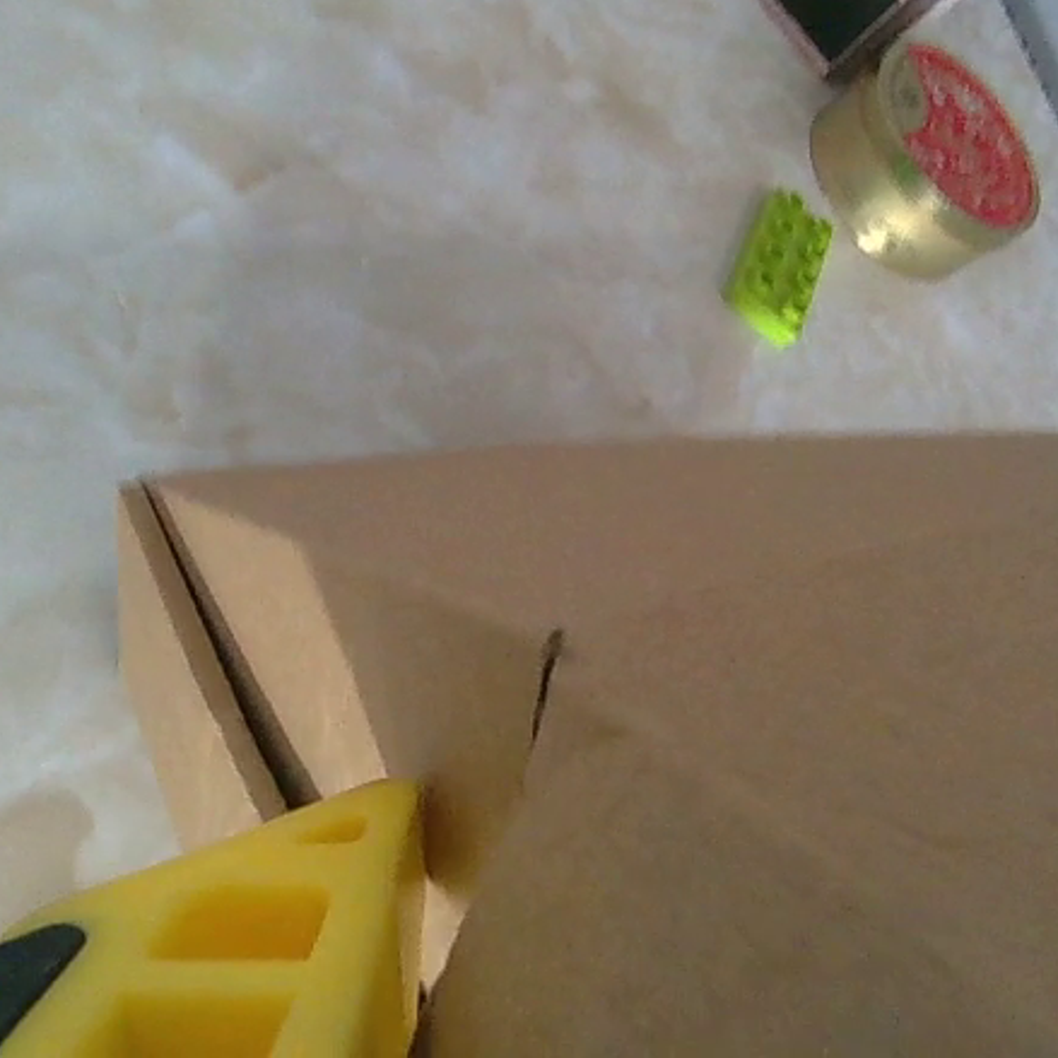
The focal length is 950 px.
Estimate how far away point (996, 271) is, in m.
0.455
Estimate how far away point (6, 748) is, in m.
0.198
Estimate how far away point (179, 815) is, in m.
0.188
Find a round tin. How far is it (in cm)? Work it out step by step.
Position in the image: (924, 167)
Opposite edges: (865, 76), (979, 251)
Size in the image = √((979 − 865)² + (251 − 76)²) = 209 px
Actual size ≈ 8.7 cm
Depth = focal length × actual size ÷ size in the image = 950 × 8.7 ÷ 209 = 39.5 cm
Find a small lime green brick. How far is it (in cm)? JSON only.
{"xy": [784, 249], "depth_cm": 35.9}
